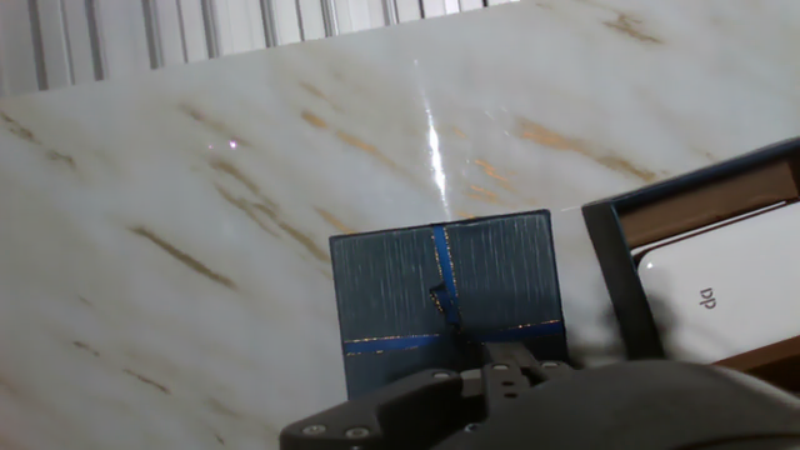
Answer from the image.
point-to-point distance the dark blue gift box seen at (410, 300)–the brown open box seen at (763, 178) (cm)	26.0
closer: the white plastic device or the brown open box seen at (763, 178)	white plastic device
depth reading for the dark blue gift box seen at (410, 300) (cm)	37.9
